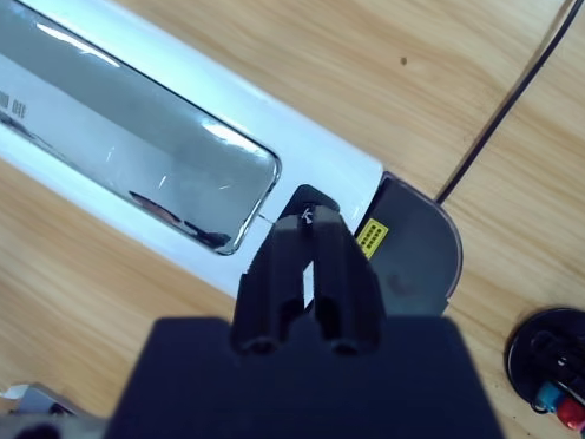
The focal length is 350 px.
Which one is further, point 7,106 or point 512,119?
point 512,119

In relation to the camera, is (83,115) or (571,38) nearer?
(83,115)

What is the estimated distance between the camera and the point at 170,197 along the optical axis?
0.150 metres

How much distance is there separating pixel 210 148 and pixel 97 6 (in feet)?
0.301

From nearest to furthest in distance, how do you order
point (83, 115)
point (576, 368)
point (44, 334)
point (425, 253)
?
point (83, 115) < point (425, 253) < point (576, 368) < point (44, 334)

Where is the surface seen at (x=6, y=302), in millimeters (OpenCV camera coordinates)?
(-321, 94, 395)

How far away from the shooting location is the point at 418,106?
13.97 inches

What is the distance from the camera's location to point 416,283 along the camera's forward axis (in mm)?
197

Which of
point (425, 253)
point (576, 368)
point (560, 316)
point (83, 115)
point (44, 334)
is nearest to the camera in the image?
point (83, 115)

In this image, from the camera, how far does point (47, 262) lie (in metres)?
0.390

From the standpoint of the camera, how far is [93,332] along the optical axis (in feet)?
1.278

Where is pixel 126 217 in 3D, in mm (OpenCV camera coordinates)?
(-76, -1, 165)

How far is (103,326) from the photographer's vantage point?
38.8 cm

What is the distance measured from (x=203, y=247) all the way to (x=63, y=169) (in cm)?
7.2

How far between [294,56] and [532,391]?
0.425m

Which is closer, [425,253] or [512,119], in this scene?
[425,253]

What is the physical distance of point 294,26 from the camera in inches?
14.19

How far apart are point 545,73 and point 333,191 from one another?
0.334 metres

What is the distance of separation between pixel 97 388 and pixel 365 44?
471 mm

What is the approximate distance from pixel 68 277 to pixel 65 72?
1.014 feet

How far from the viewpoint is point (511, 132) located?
349 millimetres

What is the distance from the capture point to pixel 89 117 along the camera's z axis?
149 millimetres

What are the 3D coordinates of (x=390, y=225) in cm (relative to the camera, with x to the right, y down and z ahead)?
(5.6, 0.4, 19.7)
